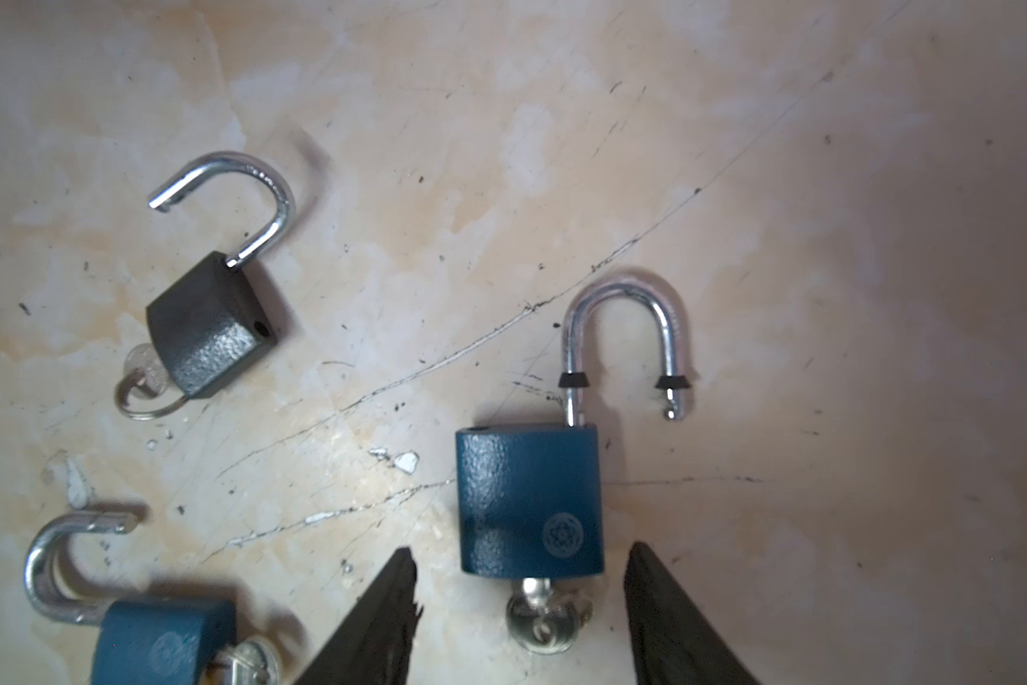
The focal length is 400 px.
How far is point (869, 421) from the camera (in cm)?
10.2
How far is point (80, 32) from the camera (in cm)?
13.8
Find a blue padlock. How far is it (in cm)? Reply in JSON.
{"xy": [168, 657], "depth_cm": 11.2}
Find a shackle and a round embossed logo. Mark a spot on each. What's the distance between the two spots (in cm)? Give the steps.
Shackle: at (223, 161), depth ≈ 10.2 cm
Round embossed logo: at (562, 536), depth ≈ 9.7 cm
Difference in the image plane ≈ 12.4 cm
Depth difference = 10.2 − 9.7 = 0.5 cm
Straight-line distance = √(difference in the image plane² + depth difference²) = √(12.4² + 0.5²) = 12.4 cm
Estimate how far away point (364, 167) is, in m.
0.12
